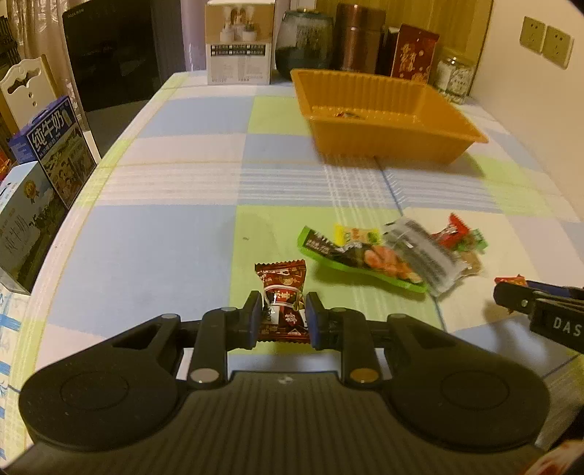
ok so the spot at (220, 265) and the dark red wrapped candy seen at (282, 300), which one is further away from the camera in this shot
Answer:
The spot at (220, 265).
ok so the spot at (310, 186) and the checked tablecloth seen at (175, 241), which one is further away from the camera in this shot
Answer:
The spot at (310, 186).
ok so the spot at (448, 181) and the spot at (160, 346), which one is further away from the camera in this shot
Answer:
The spot at (448, 181).
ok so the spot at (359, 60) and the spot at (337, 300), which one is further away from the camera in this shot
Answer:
The spot at (359, 60).
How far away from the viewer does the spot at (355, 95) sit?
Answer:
Roughly 430 mm.
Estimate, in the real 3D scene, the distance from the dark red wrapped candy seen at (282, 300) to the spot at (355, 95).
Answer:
Roughly 415 mm.
